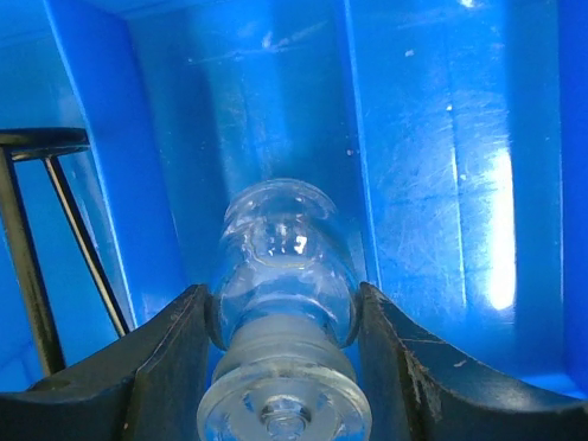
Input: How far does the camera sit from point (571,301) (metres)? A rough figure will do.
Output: The depth is 0.19 m.
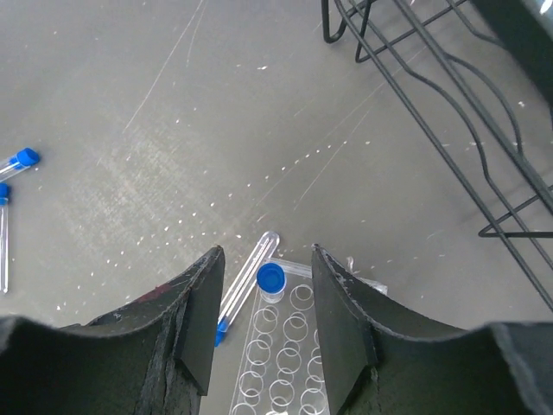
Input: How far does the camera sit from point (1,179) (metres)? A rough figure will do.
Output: The depth is 0.27 m.
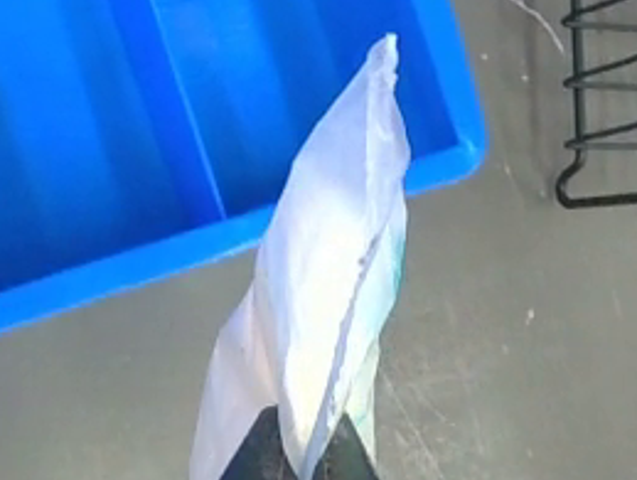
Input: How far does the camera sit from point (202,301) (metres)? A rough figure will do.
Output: The depth is 0.38 m.
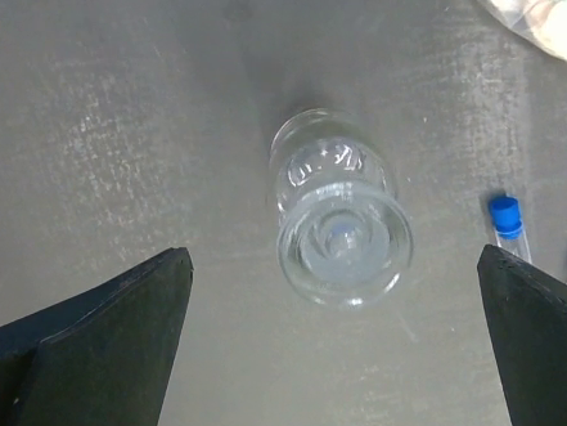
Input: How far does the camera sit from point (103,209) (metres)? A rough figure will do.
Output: The depth is 0.23 m.
